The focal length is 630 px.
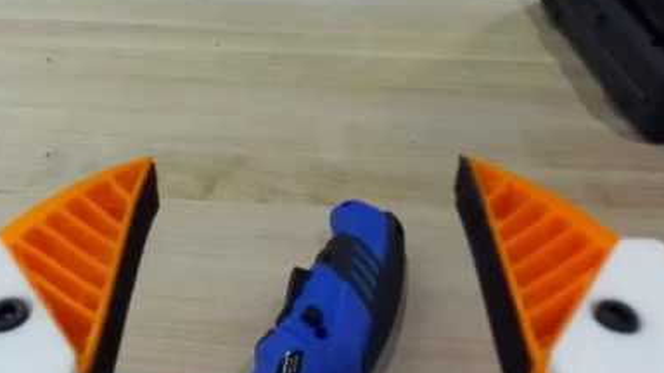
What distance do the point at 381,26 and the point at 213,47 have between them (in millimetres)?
156

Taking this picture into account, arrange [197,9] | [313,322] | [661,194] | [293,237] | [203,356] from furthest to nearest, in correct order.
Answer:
1. [197,9]
2. [661,194]
3. [293,237]
4. [203,356]
5. [313,322]

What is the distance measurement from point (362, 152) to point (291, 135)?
0.054 m

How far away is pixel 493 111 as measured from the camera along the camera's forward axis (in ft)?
1.604

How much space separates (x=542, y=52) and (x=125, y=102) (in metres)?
0.356

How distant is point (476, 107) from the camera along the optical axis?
1.608 feet

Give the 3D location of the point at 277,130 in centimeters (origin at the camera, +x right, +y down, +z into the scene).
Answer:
(-4.0, -4.2, 46.2)

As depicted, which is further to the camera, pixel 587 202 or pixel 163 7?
pixel 163 7

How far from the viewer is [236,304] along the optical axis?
1.143ft

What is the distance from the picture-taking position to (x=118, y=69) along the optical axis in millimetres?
517

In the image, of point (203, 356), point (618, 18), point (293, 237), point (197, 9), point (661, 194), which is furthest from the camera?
point (197, 9)

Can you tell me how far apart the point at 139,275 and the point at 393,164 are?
7.21 inches

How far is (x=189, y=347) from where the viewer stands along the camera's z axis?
12.89 inches

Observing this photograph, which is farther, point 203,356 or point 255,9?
point 255,9

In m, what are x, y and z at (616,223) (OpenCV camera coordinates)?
(0.177, 0.023, 0.406)

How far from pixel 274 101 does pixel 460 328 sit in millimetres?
234

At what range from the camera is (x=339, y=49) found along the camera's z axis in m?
0.551

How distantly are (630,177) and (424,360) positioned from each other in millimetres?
212

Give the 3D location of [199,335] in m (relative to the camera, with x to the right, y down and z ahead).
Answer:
(-0.069, 0.078, 0.333)

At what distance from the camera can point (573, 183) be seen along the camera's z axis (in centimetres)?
43.0

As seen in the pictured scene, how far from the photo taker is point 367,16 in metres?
0.596

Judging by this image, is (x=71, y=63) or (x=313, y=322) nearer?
(x=313, y=322)

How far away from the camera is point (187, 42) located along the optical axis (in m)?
0.551
